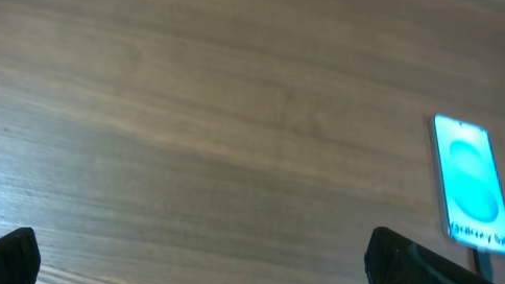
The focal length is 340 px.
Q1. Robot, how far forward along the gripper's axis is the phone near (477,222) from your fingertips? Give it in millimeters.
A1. Approximately 190 millimeters.

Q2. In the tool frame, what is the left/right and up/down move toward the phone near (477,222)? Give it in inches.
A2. Right by 11 inches / down by 6 inches.

